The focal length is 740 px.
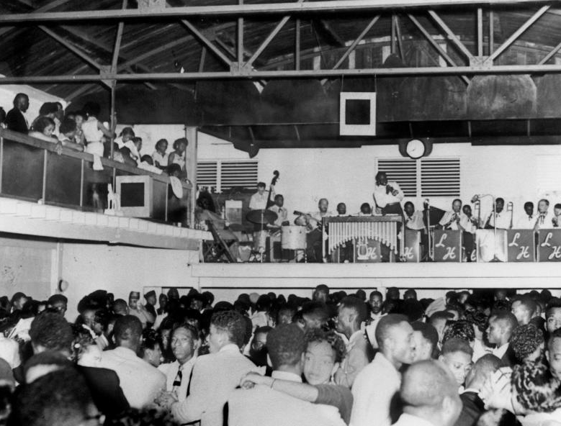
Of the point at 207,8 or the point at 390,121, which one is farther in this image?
the point at 390,121

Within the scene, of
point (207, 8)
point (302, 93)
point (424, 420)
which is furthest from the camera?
point (302, 93)

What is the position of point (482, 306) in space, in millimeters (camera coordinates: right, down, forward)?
(2487, 1146, 9053)

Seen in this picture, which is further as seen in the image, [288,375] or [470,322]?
[470,322]

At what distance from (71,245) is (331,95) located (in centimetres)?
668

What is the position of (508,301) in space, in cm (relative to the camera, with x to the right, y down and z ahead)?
(266, 104, 857)

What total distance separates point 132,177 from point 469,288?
6.74 m

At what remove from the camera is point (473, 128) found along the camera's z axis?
14648 millimetres

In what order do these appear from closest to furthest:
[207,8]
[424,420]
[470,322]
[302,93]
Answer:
[424,420] < [470,322] < [207,8] < [302,93]

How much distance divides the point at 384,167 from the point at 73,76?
8.49 m

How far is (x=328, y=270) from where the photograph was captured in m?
13.9

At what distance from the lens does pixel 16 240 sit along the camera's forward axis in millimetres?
14829

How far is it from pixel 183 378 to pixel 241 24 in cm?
712

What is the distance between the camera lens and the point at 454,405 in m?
3.26

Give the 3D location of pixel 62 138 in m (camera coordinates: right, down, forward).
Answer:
(-3.19, -1.09, 10.98)

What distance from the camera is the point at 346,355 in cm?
521

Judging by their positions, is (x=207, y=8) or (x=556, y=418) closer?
(x=556, y=418)

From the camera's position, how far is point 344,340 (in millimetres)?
5978

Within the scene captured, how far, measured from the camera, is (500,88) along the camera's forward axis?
1251 centimetres

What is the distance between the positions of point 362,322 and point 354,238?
799 cm

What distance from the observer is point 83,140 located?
1167 centimetres

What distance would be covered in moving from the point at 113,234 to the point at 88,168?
116 centimetres

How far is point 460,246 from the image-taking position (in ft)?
44.4
